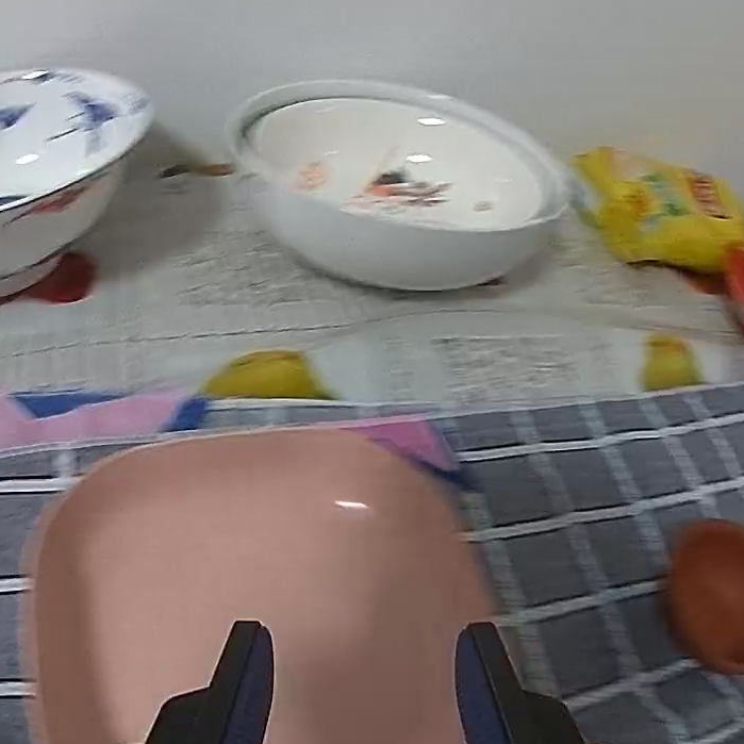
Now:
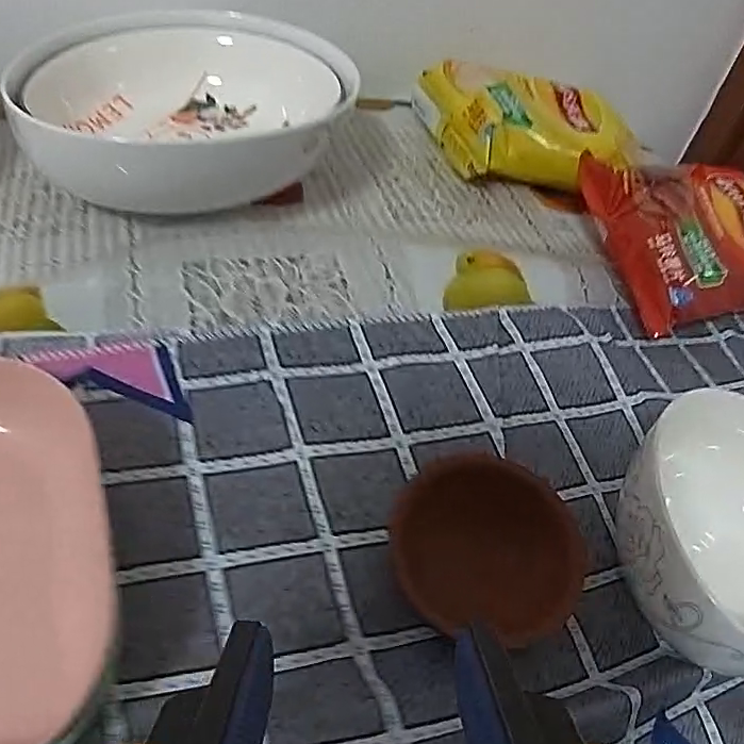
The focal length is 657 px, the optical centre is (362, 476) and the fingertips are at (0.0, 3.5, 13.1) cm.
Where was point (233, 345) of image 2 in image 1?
[491, 420]
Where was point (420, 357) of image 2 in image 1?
[642, 433]
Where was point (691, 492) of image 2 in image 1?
out of view
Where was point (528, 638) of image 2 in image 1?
out of view
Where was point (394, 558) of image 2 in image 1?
[677, 607]
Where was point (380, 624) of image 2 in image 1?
[653, 661]
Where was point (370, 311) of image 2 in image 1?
[596, 391]
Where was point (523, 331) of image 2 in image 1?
[710, 408]
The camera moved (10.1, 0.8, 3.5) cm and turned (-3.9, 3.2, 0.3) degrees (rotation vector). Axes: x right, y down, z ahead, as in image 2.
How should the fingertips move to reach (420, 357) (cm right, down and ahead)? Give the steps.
Same point in image 1: (642, 433)
Lens distortion: too large to triangulate
Depth ≈ 29.3 cm
Right of the camera = (x − centre x) × depth / focal length = (420 − 362) × 29.3 / 657 = 2.6 cm
Down from the camera = (y − centre y) × depth / focal length = (357 − 476) × 29.3 / 657 = -5.3 cm
Offset = (right, down, depth) − fingertips = (2.6, -5.3, 29.3) − (0.0, 3.5, 13.1) = (2.6, -8.8, 16.2) cm
Would closing now pinch that exact spot? no
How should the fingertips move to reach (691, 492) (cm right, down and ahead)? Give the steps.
Same point in image 1: out of view, so can't triangulate
Depth ≈ 25.6 cm
Right of the camera ≈ 14.1 cm
Down from the camera ≈ 0.7 cm
Offset = (right, down, depth) − fingertips = (14.1, 0.7, 25.6) − (0.0, 3.5, 13.1) = (14.1, -2.8, 12.5) cm
Would closing now pinch that exact spot? no
